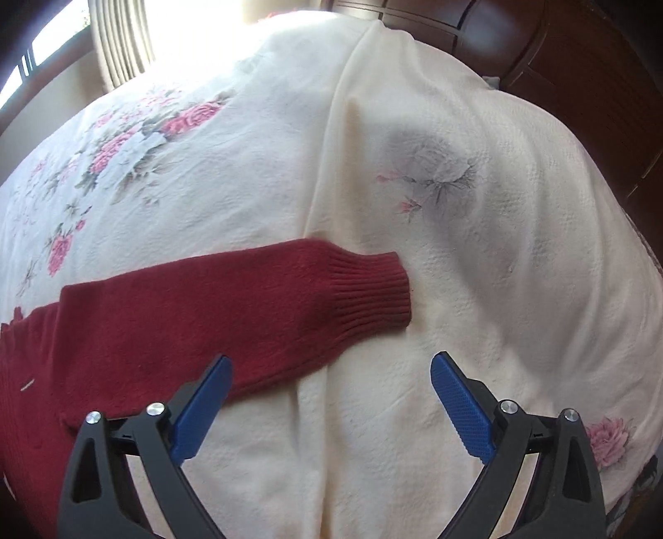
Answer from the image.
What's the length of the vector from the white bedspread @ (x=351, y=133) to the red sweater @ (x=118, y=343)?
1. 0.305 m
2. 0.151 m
1
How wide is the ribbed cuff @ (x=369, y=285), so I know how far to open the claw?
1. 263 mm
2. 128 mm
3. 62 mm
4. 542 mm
3
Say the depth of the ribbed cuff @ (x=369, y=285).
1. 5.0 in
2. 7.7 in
2
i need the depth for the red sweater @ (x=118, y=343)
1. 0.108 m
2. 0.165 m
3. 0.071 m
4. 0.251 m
2
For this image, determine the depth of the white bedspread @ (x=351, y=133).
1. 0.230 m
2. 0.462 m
1
